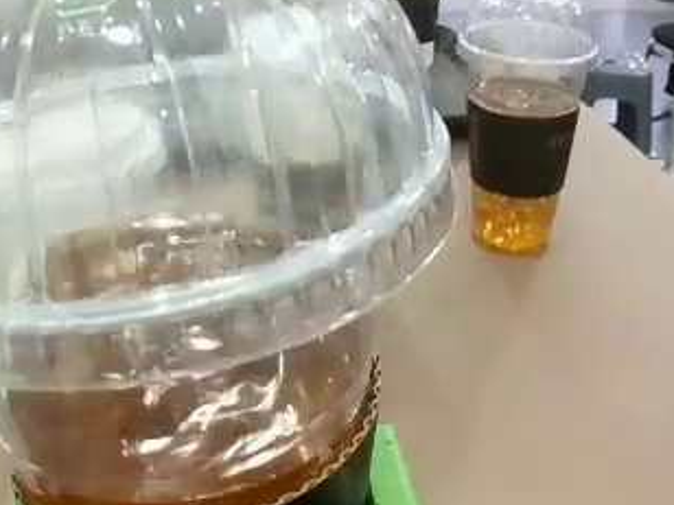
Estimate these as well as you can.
Prompt: Ranking the point at (152, 355) and the point at (585, 285) by distance from the camera, which comes out farther?
Response: point at (585, 285)

Prompt: Pick the nearer of the point at (659, 154) and the point at (187, 175).
Response: point at (187, 175)

Prompt: Please tell me whether the point at (661, 103) or the point at (616, 165) is farther from the camera.
Response: point at (661, 103)

Prompt: Find the distance between the point at (666, 84) and the camera. Use m.
Response: 2.900

